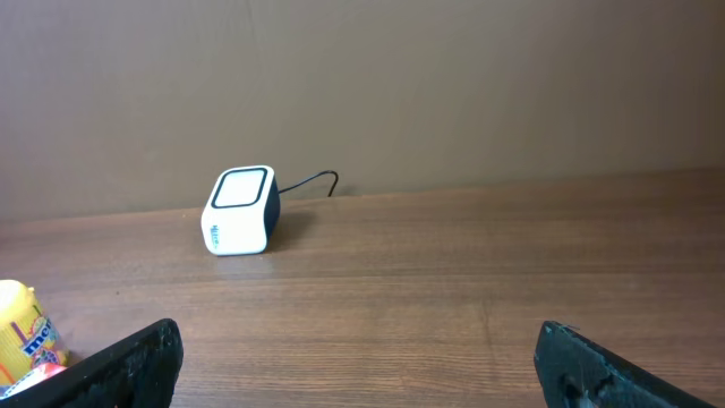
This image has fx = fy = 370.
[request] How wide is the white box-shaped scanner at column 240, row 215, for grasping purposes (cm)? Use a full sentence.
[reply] The width across the white box-shaped scanner at column 240, row 215 works out to 10.3 centimetres.
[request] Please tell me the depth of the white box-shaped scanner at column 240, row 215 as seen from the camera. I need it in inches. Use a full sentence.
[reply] From where the picture was taken, the white box-shaped scanner at column 240, row 215 is about 19.2 inches away.
